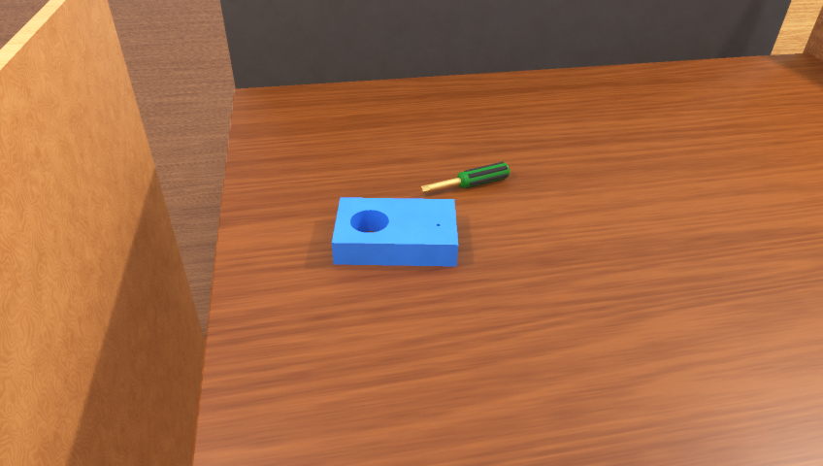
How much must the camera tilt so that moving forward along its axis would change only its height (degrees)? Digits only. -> 53
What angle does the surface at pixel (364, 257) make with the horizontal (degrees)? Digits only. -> 90
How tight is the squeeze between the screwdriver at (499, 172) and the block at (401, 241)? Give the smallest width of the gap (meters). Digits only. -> 0.047
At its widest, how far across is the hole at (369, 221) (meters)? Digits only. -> 0.046
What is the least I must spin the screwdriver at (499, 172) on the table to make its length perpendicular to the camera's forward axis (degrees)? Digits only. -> 24
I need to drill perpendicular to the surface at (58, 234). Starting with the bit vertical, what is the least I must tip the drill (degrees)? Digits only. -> 90
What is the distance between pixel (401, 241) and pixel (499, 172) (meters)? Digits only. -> 0.224
